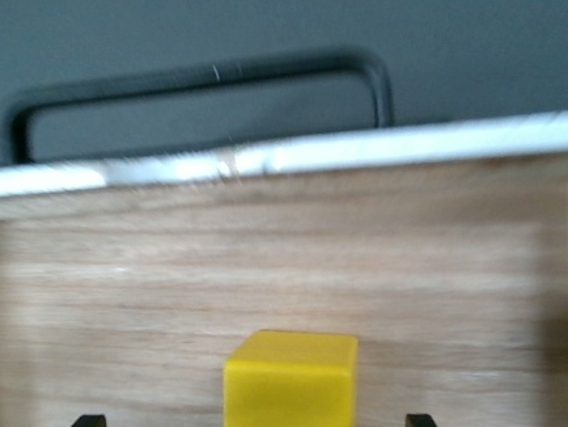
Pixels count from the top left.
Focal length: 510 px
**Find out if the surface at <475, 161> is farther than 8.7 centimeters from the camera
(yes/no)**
Yes

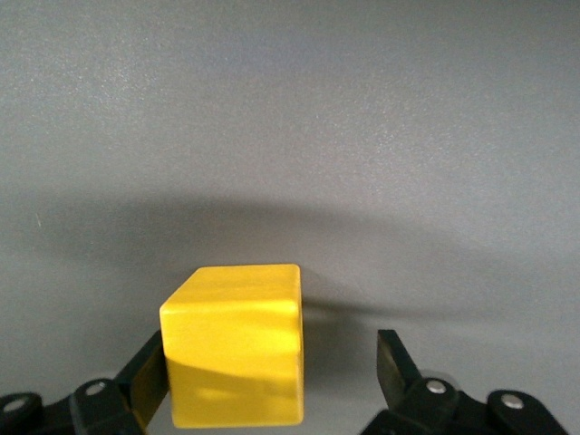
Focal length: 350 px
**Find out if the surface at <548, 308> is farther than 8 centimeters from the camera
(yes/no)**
Yes

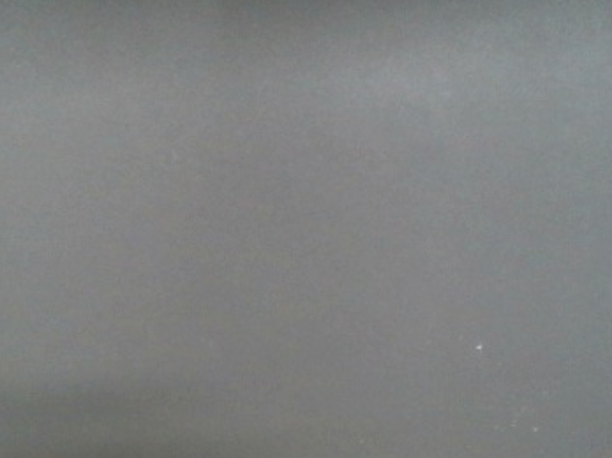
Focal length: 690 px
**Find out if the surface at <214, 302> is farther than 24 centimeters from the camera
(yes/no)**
Yes

